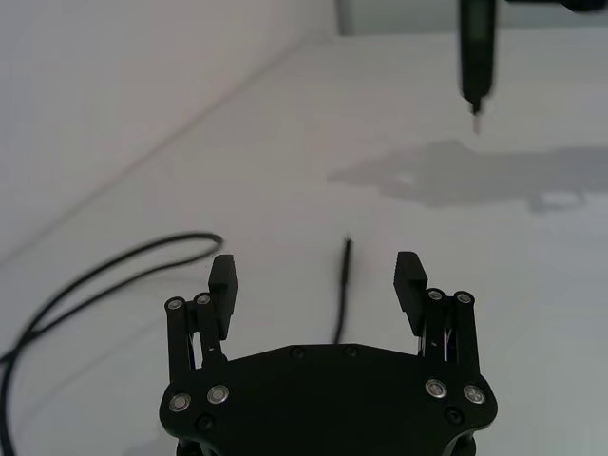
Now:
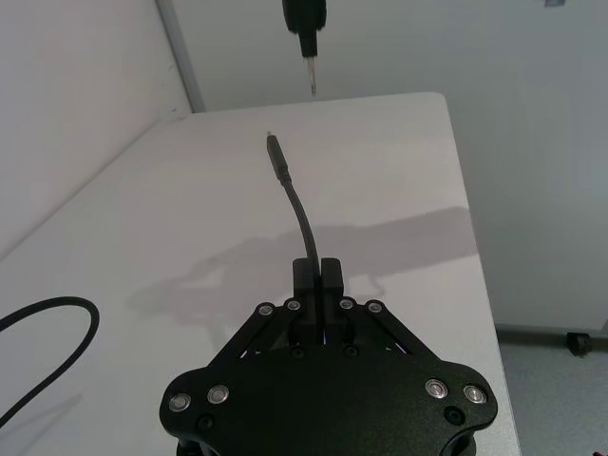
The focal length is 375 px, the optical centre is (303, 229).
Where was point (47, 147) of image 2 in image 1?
[207, 60]
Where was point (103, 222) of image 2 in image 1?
[244, 134]
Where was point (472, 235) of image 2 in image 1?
out of view
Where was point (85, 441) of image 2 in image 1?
hidden
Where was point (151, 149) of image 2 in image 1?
[296, 71]
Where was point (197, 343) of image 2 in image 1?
[309, 253]
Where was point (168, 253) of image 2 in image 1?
[296, 169]
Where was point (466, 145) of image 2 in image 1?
out of view
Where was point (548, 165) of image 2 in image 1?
out of view
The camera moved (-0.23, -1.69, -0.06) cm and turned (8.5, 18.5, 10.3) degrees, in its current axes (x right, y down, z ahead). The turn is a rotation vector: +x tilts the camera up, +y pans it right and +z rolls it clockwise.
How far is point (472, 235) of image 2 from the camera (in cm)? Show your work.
Match in image 1: out of view, so can't triangulate
Estimated depth ~ 33.3 cm
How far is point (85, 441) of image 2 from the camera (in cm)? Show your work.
Match in image 1: hidden, so can't triangulate
Estimated depth ~ 24.4 cm
